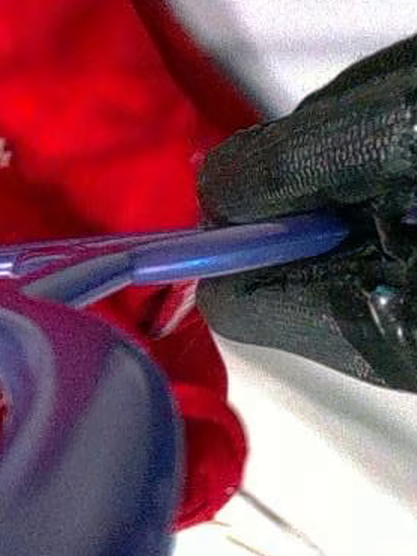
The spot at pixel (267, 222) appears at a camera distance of 72 mm.
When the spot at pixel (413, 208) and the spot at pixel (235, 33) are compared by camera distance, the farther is the spot at pixel (235, 33).
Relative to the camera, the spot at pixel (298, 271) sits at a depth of 69 mm.
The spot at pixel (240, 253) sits 71 mm from the camera.
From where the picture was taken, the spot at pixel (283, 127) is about 70 mm away.
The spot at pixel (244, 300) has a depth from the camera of 75 mm.
